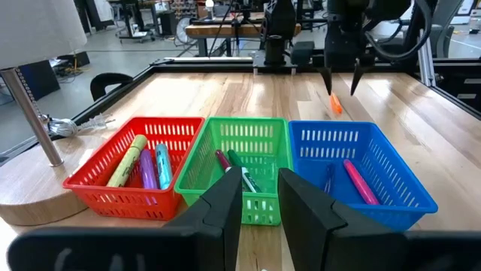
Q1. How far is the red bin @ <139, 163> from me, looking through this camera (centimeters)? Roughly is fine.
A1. 33 centimeters

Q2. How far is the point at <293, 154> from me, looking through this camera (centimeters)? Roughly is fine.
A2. 27 centimeters

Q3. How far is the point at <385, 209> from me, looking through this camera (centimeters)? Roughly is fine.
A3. 21 centimeters

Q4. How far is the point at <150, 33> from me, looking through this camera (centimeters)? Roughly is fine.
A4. 383 centimeters

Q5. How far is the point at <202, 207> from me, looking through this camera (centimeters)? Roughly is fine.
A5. 7 centimeters

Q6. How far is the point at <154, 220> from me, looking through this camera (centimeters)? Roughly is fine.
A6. 27 centimeters

